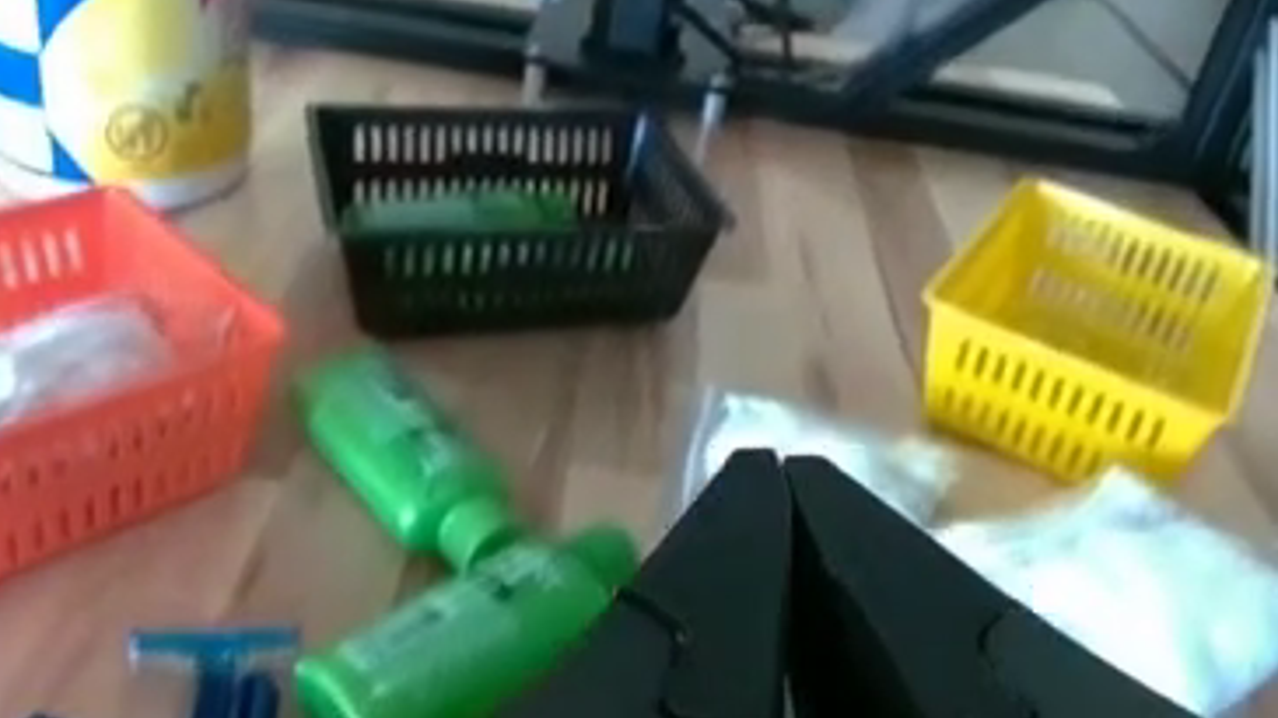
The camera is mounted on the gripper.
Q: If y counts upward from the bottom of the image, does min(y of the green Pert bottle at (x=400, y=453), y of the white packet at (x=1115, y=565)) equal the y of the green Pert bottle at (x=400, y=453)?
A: no
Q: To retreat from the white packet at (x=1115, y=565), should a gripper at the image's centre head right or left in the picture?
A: left
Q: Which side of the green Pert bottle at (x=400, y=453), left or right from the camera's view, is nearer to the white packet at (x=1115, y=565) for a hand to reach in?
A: right
